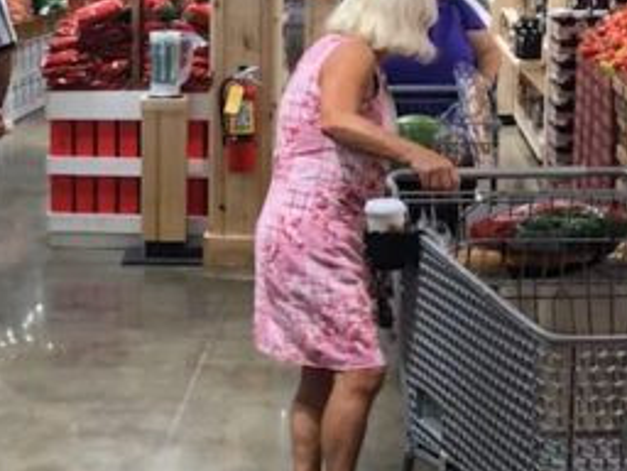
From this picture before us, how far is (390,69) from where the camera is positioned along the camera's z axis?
820cm

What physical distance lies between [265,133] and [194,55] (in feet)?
3.17

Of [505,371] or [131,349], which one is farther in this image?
[131,349]

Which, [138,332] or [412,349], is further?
[138,332]

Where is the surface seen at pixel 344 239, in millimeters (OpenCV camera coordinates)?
(74, 9, 4404)

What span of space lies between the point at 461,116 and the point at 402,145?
268 centimetres

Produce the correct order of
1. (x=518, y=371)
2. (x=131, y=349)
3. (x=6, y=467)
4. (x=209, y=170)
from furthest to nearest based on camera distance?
(x=209, y=170) → (x=131, y=349) → (x=6, y=467) → (x=518, y=371)

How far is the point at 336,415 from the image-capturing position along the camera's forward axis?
4482 millimetres

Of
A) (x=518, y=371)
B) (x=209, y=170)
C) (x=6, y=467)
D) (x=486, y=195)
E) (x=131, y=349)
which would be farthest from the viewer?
(x=209, y=170)

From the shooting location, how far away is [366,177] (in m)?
4.43

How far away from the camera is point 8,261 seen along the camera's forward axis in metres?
8.48

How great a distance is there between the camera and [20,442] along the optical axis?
5581 mm

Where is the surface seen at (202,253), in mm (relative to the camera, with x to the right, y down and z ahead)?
(-536, 89, 8526)

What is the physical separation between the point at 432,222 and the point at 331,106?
1.27ft

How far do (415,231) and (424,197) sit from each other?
199 millimetres

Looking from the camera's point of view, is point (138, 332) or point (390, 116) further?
point (138, 332)

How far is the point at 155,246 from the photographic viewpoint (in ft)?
28.1

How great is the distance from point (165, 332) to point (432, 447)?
10.8ft

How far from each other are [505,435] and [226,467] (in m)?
1.98

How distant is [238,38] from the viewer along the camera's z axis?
811 centimetres

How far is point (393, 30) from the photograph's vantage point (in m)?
4.38

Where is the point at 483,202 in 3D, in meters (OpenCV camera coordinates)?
(0.39, -0.08, 4.18)

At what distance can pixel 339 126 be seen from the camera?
169 inches
